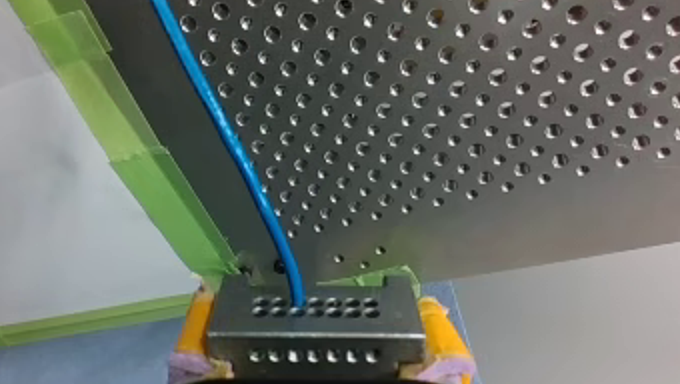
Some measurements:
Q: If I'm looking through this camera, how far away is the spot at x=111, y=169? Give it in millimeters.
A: 387 millimeters
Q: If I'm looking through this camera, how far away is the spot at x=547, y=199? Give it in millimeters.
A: 358 millimeters
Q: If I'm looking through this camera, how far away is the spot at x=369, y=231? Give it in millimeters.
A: 392 millimeters
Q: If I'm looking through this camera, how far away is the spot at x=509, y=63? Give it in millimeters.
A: 310 millimeters
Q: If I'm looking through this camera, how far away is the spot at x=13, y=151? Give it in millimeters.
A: 397 millimeters
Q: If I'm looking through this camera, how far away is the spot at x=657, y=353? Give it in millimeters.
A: 570 millimeters
